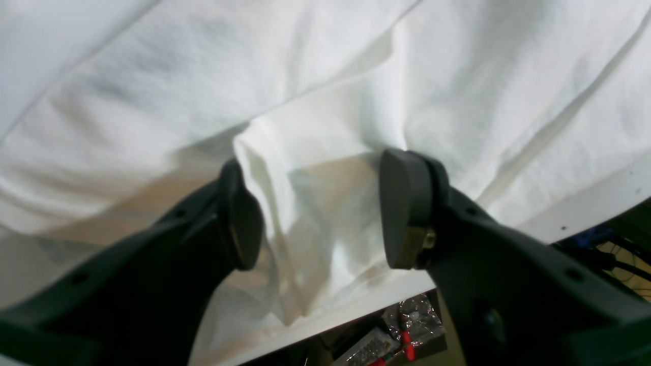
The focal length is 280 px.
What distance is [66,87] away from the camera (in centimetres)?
10.2

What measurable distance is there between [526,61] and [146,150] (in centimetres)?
16.2

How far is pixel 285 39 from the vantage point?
106mm

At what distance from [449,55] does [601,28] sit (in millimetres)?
77

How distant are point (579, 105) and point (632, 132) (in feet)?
0.117

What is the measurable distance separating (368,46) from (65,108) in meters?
0.119

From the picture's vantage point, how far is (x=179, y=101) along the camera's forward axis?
11.1 centimetres

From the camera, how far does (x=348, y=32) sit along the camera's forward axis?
4.22 inches

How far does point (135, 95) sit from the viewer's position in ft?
0.355

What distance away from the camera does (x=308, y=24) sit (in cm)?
10.5

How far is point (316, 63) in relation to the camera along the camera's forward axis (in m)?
0.105

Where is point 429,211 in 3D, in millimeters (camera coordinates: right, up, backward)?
(29, -8, -81)

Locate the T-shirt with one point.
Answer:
[315,153]

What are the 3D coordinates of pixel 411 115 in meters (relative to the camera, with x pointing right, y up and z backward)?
(0.033, 0.028, -0.112)

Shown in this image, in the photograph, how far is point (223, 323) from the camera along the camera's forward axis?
158mm
